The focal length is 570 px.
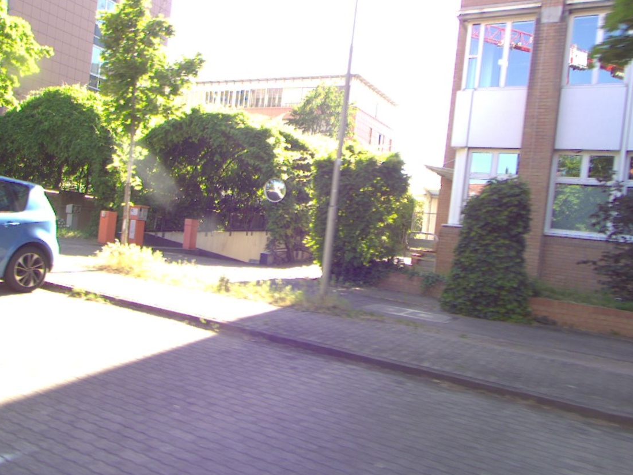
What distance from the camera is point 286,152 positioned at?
20797 millimetres

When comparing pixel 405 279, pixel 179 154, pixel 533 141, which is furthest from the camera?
pixel 179 154

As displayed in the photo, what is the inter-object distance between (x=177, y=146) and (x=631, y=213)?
55.6ft

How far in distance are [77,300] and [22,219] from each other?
1332 mm

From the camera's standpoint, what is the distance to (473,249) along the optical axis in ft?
35.2

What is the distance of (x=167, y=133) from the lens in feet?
69.7

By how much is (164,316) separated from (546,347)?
529 cm

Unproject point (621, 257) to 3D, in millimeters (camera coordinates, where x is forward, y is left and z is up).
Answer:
(12867, -6573, -434)

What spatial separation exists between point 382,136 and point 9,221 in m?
53.1

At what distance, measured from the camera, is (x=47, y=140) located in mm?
23836

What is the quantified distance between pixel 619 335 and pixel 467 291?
2623mm

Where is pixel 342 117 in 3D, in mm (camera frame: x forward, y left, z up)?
(9111, -410, 1826)

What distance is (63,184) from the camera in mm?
32479

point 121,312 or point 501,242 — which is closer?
point 121,312

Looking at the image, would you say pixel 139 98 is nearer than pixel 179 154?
Yes

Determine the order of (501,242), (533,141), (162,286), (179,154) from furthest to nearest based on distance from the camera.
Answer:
(179,154) → (533,141) → (501,242) → (162,286)

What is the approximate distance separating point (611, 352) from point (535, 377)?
323 cm

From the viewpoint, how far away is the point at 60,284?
851 centimetres

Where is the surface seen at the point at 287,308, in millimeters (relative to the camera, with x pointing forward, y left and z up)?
(8760, 461, -1045)

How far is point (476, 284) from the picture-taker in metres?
10.5

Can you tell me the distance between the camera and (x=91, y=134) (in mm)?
22874

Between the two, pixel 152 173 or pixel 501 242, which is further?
pixel 152 173

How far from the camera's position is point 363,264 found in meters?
14.1
